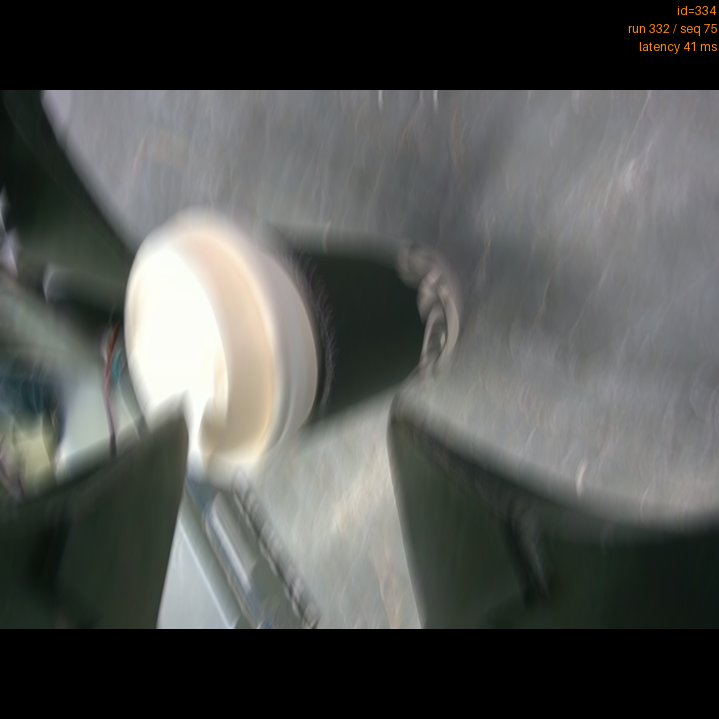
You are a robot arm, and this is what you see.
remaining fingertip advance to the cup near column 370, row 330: 2.5 cm
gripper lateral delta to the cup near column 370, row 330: 2.6 cm right
